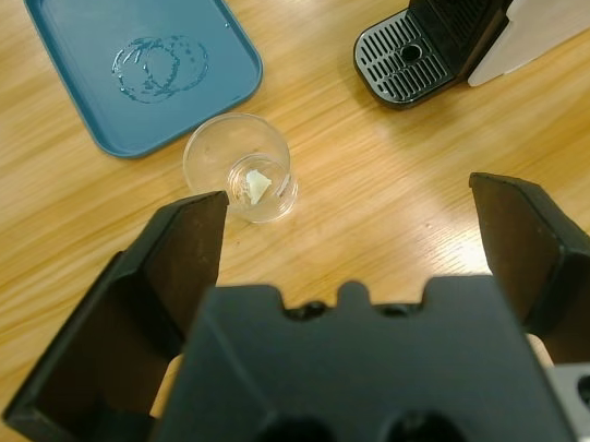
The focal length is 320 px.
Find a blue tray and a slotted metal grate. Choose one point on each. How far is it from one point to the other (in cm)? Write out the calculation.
Blue tray: pixel (152, 54), depth ~ 31.7 cm
Slotted metal grate: pixel (398, 63), depth ~ 30.5 cm
Gap in the image plane ~ 24.0 cm
Depth gap = 31.7 - 30.5 = 1.2 cm
Total distance = sqrt(gap in the image plane**2 + depth gap**2) = sqrt(24.0**2 + 1.2**2) = 24.0 cm
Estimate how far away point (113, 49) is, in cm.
31.5
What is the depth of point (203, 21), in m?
0.32
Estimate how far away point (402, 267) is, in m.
0.30
